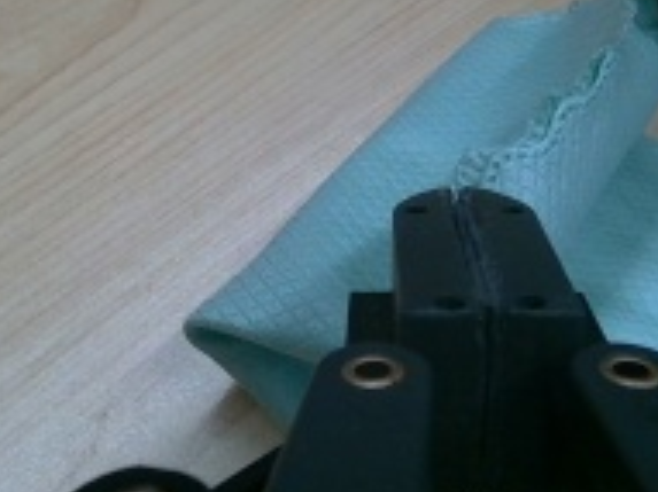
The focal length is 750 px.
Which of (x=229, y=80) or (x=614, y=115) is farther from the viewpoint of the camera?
(x=229, y=80)

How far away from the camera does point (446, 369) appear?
2.99 inches

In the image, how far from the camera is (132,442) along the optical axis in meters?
0.147

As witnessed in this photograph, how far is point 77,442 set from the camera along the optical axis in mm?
146

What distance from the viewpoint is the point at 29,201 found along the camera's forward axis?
0.571 feet

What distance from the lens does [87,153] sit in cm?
18.2

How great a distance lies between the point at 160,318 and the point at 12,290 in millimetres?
32

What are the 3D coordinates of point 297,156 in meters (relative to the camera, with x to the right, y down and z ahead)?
(-0.007, -0.022, 0.185)

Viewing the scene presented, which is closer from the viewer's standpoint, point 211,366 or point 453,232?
point 453,232

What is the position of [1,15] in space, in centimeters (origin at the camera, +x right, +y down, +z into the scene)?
(-8.8, -6.2, 20.5)

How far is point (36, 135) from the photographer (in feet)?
0.603

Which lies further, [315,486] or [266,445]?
[266,445]

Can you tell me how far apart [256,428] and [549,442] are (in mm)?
84

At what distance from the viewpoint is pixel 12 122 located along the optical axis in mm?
186

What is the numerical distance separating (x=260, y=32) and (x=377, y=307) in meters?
0.141

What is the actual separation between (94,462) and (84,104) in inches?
3.55

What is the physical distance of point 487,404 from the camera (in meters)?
0.076

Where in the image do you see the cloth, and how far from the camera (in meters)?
[614, 297], 0.166 meters
